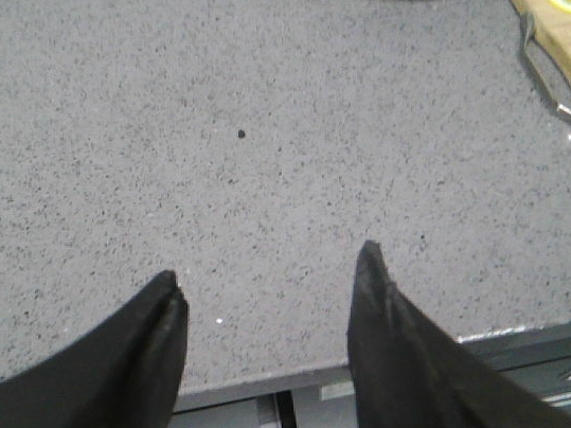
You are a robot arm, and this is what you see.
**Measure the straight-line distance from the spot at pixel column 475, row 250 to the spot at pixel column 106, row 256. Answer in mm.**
226

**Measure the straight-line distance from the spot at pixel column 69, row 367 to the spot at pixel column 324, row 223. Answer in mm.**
258

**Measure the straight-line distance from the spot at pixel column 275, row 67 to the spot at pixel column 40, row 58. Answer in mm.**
196

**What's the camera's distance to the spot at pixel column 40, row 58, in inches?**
16.7

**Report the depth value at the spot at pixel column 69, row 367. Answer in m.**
0.077

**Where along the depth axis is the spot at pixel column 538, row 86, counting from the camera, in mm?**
365

